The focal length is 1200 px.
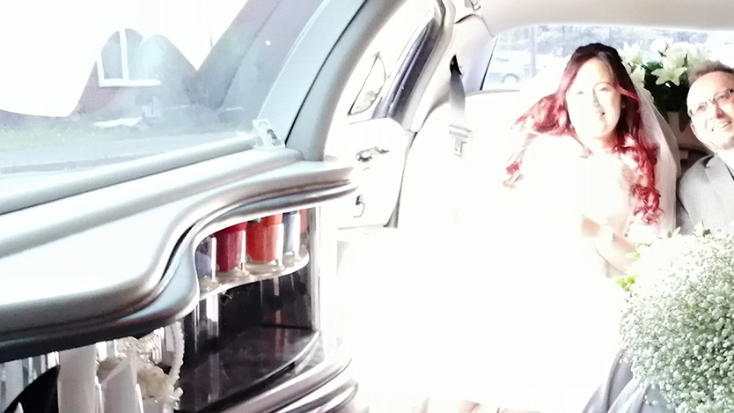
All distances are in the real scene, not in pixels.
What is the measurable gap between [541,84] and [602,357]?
1.71 meters

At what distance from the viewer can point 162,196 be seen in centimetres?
405

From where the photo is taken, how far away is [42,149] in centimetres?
386

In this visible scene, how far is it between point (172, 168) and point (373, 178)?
4.82 ft

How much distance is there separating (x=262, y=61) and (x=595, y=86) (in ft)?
5.20

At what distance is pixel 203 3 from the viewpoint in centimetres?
446

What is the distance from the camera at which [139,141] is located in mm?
4460

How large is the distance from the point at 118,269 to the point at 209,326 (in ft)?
6.12

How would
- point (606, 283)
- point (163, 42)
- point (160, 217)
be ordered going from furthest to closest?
1. point (606, 283)
2. point (163, 42)
3. point (160, 217)

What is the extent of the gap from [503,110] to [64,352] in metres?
3.60

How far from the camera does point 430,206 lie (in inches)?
243

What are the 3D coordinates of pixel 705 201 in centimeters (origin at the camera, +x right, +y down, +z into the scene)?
(162, -3, 563)

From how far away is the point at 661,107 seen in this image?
5819mm

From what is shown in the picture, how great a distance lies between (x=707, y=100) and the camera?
17.7ft

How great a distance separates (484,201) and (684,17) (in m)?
1.34

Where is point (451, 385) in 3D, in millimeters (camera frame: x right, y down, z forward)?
(378, 796, 5332)

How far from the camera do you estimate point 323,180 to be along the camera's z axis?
190 inches

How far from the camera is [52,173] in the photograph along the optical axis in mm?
3932

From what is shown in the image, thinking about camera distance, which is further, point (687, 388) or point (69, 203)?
point (69, 203)

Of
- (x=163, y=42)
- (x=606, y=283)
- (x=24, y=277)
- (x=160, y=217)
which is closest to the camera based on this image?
(x=24, y=277)

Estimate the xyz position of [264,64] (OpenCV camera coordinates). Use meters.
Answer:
(-0.41, -0.59, 5.19)

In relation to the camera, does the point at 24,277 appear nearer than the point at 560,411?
Yes

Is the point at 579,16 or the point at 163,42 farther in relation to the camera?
the point at 579,16
